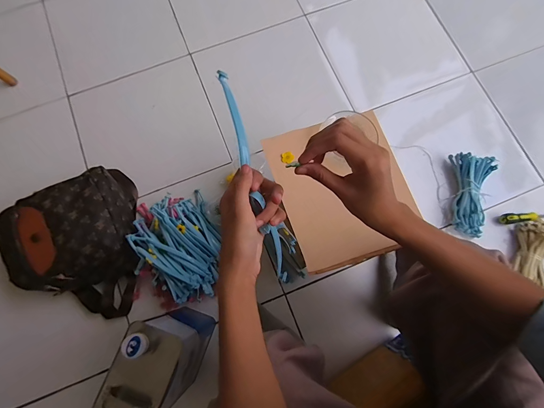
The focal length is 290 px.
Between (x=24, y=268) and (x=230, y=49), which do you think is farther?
(x=230, y=49)

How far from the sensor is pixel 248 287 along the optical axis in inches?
11.30

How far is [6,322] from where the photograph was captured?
793mm

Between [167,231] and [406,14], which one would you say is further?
[406,14]

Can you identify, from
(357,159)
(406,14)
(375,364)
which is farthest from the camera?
(406,14)

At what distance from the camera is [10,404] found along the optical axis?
74.2cm

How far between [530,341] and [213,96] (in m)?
0.88

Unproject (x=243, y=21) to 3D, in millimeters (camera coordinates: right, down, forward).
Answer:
(-102, -666, 1071)

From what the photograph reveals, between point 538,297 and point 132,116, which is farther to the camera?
point 132,116

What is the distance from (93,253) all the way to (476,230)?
0.92 metres

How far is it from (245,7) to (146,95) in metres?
0.50

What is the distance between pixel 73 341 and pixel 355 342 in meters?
0.81

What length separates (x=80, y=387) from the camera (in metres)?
0.87

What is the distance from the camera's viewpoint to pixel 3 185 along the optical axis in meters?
0.91

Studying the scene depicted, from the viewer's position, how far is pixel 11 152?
0.95 m

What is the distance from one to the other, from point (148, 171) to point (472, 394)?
2.734ft

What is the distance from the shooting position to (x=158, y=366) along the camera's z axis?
0.56 meters

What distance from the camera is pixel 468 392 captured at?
349 millimetres

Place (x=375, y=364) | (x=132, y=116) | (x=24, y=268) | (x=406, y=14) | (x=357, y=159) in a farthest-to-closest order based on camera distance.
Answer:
(x=406, y=14), (x=132, y=116), (x=24, y=268), (x=375, y=364), (x=357, y=159)

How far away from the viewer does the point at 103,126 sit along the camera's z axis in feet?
2.82

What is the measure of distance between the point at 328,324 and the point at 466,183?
0.51 m

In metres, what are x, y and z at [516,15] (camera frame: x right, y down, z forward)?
(0.935, -0.719, 1.071)

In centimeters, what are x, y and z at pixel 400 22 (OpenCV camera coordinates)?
(47.9, -67.6, 106.5)
